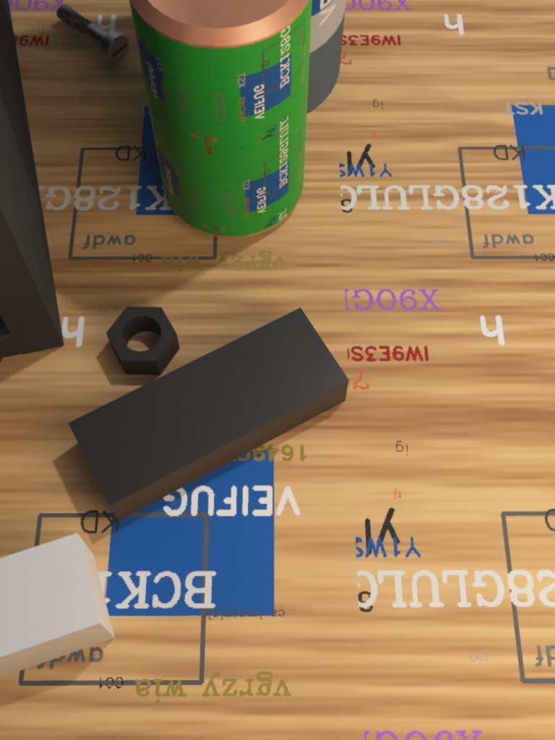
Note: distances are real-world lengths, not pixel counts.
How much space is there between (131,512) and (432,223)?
0.624 ft

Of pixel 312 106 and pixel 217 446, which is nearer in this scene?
pixel 217 446

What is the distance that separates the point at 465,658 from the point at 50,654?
15.1cm

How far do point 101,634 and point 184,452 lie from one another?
72mm

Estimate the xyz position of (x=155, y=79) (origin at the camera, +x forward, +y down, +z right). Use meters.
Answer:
(0.329, -0.108, -0.045)

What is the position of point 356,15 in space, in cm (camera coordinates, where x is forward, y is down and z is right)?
(46.9, -18.8, 4.2)

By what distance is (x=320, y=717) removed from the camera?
31.8 centimetres

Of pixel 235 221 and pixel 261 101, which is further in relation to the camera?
pixel 235 221

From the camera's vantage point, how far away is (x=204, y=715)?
0.32 metres

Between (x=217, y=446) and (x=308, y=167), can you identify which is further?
(x=308, y=167)

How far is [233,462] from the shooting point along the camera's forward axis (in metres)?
0.36

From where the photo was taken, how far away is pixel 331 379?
0.35 meters

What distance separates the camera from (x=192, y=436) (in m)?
0.34

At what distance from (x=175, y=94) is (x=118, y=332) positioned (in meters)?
0.10

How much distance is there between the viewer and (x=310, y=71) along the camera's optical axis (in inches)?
16.34

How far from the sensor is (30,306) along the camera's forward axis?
0.35 meters

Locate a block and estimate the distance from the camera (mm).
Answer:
(209, 412), 347 mm

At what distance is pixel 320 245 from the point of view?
1.332 ft
